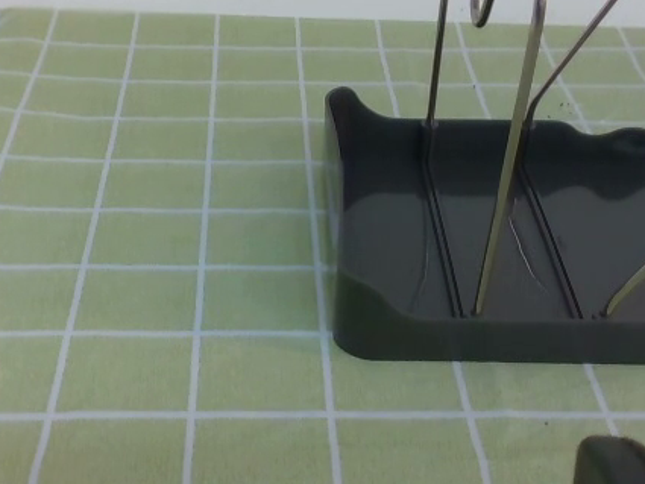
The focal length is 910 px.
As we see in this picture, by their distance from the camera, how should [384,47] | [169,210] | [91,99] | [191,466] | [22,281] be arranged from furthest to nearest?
1. [384,47]
2. [91,99]
3. [169,210]
4. [22,281]
5. [191,466]

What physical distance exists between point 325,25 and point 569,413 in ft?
1.086

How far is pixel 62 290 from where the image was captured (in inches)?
14.38

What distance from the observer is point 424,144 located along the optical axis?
0.450m

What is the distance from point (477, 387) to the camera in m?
0.336

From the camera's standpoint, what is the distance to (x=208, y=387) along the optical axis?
0.328 metres

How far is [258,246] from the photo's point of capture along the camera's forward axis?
1.299 feet

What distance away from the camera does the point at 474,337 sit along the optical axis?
33.4cm

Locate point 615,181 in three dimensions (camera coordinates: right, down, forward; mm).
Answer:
(142, -29, 456)

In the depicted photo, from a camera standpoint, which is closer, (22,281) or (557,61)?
(22,281)

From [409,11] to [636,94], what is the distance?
14.7 cm

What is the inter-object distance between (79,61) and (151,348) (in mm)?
240

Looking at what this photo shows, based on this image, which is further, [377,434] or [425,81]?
[425,81]

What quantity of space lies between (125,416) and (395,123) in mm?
206

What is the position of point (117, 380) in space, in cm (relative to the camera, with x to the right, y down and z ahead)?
(-7.4, 5.0, 32.8)

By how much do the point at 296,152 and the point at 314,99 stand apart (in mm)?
57

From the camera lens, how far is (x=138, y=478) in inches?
11.55

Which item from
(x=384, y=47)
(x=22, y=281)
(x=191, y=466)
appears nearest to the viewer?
(x=191, y=466)

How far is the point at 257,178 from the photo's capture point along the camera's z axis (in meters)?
0.439

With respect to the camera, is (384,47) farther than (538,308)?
Yes

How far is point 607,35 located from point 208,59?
0.253m

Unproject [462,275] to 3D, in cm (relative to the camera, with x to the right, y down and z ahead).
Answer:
(5.9, 1.4, 39.0)

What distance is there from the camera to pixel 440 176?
44.8cm
